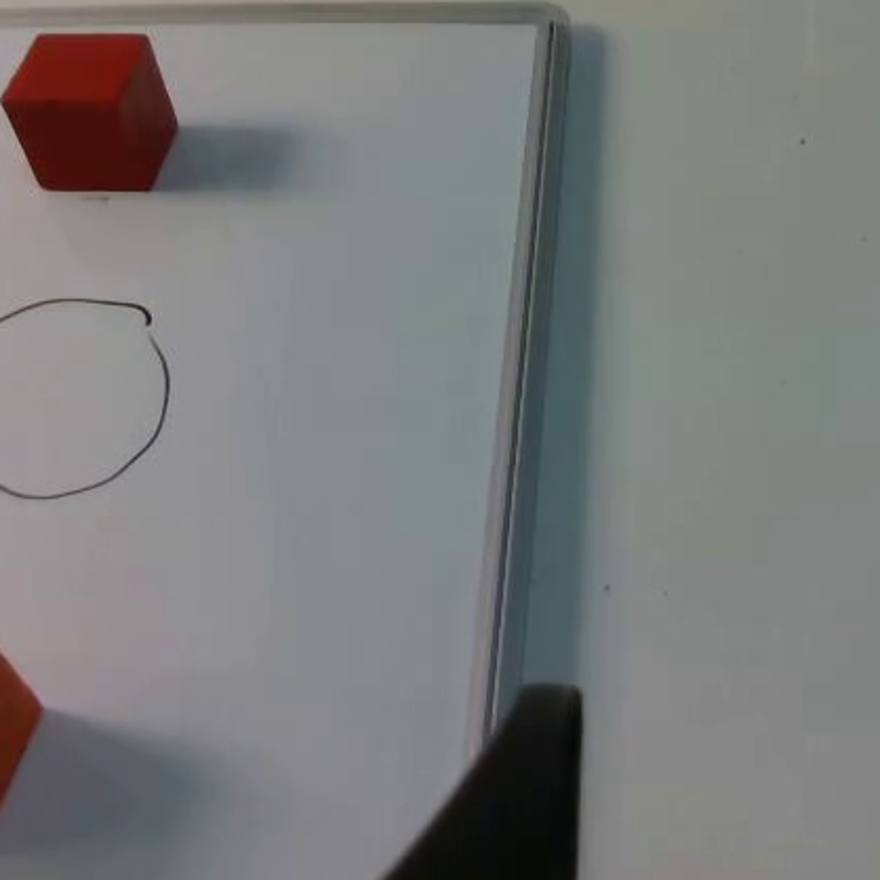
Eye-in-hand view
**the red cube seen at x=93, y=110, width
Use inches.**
Best guess: 2.8 inches.

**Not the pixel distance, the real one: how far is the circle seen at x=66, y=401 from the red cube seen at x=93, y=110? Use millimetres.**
I get 131 millimetres.

